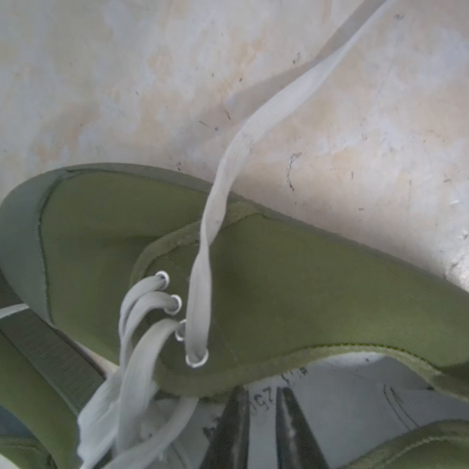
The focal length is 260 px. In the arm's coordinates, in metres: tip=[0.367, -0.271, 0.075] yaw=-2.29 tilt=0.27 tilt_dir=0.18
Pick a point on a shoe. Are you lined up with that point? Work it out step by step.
Shoe: at (4, 389)
Where the gripper would land: (276, 308)
Offset right in the image ≈ -0.166 m
Offset up in the image ≈ -0.051 m
Image right, in the arm's axes = (cos(yaw), sin(yaw)) = (cos(-2.29), sin(-2.29)) = (-0.659, -0.752)
Image up, in the arm's axes = (-sin(yaw), cos(yaw)) = (0.752, -0.659)
Move = offset right × image right + offset up × image up = -0.166 × (-0.659, -0.752) + (-0.051) × (0.752, -0.659) = (0.071, 0.158) m
Goal = tip + move = (0.367, -0.271) + (0.071, 0.158) = (0.438, -0.113) m
Distance to move = √(0.071² + 0.158²) = 0.173 m
Lined up (within 0.02 m)? 0.173 ≥ 0.02, so no
